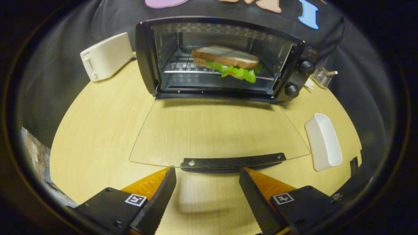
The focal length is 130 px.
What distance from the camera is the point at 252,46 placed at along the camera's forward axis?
350 mm

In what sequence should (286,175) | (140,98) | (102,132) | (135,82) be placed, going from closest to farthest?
(286,175)
(102,132)
(140,98)
(135,82)

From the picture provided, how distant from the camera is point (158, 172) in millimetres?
120

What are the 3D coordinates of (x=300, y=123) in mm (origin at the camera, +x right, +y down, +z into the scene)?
(235, 18, 265)

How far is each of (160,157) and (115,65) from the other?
0.42 m

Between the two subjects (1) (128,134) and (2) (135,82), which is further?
(2) (135,82)

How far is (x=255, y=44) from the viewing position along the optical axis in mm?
326

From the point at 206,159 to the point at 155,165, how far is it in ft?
0.27

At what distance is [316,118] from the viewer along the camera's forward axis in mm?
218

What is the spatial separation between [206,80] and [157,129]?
170 mm

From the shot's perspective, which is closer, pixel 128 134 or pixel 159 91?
pixel 128 134

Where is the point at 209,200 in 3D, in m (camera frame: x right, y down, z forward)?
(0.000, 0.133, 0.141)

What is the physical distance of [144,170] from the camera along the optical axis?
16.4 centimetres

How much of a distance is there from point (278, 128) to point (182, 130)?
201 millimetres

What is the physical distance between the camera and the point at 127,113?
0.796 feet

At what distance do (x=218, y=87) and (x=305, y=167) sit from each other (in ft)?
0.87

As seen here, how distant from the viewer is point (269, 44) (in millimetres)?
243

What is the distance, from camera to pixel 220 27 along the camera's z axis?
0.21m

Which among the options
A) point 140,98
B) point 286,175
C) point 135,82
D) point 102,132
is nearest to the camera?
point 286,175

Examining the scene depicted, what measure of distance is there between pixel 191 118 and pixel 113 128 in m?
0.17

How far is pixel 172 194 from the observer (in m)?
0.14

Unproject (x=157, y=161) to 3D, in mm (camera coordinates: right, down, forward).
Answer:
(-81, 80, 178)

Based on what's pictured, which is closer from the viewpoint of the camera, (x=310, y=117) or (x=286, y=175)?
(x=286, y=175)
